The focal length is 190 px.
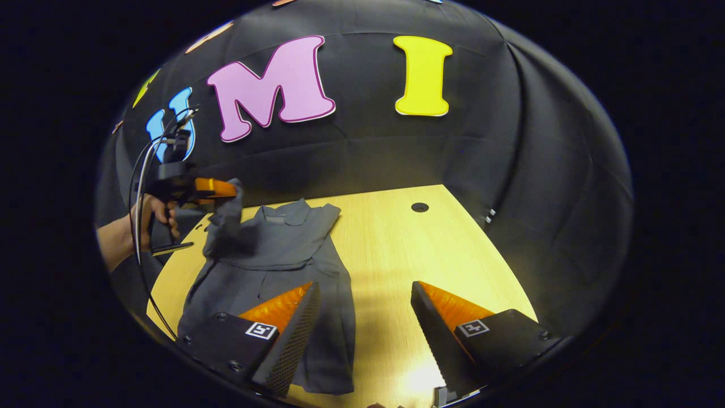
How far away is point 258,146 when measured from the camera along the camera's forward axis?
47.4cm

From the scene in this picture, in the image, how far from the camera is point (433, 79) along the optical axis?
37.8cm

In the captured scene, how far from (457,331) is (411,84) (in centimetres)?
58.8

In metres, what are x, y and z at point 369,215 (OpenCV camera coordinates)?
(0.019, 0.021, 0.556)

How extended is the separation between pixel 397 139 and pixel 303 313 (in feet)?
1.82

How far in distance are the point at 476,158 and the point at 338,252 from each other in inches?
24.57

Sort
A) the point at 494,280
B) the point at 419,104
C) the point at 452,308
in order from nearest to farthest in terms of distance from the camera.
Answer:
1. the point at 452,308
2. the point at 494,280
3. the point at 419,104

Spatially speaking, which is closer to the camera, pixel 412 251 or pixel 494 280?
pixel 494 280

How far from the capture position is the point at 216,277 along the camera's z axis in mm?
348

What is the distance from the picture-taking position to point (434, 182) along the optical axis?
2.150 ft

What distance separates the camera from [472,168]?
616mm

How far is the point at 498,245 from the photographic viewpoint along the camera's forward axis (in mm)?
679

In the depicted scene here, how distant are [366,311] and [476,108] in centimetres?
73.6

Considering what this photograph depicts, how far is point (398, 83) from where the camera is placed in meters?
0.39

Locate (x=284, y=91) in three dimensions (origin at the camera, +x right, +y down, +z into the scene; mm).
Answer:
(-217, -368, 368)

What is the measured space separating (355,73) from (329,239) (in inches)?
20.40

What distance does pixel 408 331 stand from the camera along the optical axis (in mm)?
236

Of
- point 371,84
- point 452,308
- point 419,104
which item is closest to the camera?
point 452,308

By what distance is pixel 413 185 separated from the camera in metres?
0.66

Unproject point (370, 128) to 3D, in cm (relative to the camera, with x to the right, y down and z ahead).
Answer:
(2.0, -27.1, 49.1)

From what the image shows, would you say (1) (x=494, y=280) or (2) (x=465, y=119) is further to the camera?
(2) (x=465, y=119)

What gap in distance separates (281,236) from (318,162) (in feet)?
0.93

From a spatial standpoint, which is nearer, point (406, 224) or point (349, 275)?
point (349, 275)
